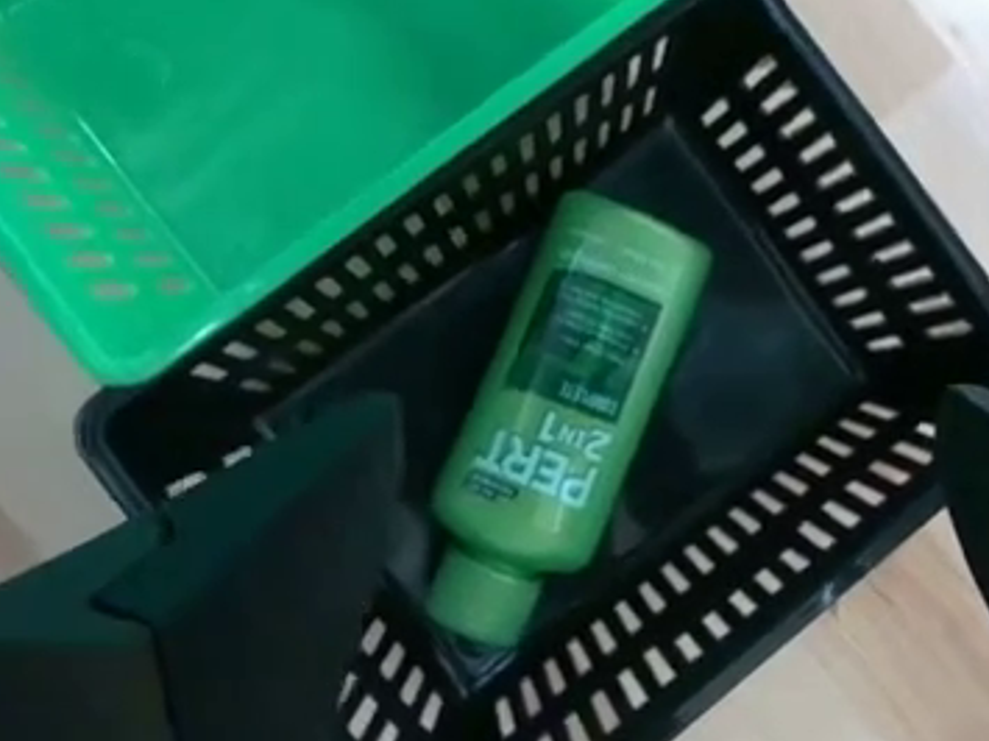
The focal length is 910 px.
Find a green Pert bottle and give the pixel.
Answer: (566, 385)
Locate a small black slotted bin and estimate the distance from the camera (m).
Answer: (831, 207), 0.203 m
